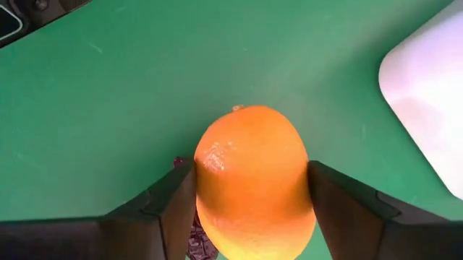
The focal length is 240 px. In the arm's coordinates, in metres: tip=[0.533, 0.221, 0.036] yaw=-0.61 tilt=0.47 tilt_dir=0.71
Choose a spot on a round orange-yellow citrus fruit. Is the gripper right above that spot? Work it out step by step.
Round orange-yellow citrus fruit: pixel (255, 181)
Going straight down, the gripper lands at: (255, 170)
Offset right in the image ≈ -0.005 m
Offset up in the image ≈ -0.003 m
Image right, in the arm's axes = (cos(yaw), sin(yaw)) = (cos(-0.61), sin(-0.61)) = (0.820, -0.573)
Image up, in the arm's axes = (-sin(yaw), cos(yaw)) = (0.573, 0.820)
Move = offset right × image right + offset up × image up = -0.005 × (0.820, -0.573) + (-0.003) × (0.573, 0.820) = (-0.006, 0.000) m
Target = tip + move = (0.533, 0.221) + (-0.006, 0.000) = (0.527, 0.221) m
Distance to move = √((-0.006)² + 0.000²) = 0.006 m
Lined up (within 0.02 m)? 0.006 < 0.02, so yes
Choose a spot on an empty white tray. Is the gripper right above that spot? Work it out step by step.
Empty white tray: pixel (427, 102)
Going straight down, the gripper lands at: (255, 170)
Offset right in the image ≈ 0.110 m
Offset up in the image ≈ 0.039 m
Image right, in the arm's axes = (cos(yaw), sin(yaw)) = (cos(-0.61), sin(-0.61)) = (0.820, -0.573)
Image up, in the arm's axes = (-sin(yaw), cos(yaw)) = (0.573, 0.820)
Move = offset right × image right + offset up × image up = 0.110 × (0.820, -0.573) + 0.039 × (0.573, 0.820) = (0.113, -0.031) m
Target = tip + move = (0.533, 0.221) + (0.113, -0.031) = (0.646, 0.190) m
Distance to move = √(0.113² + (-0.031)²) = 0.117 m
Lined up (within 0.02 m)? 0.117 ≥ 0.02, so no
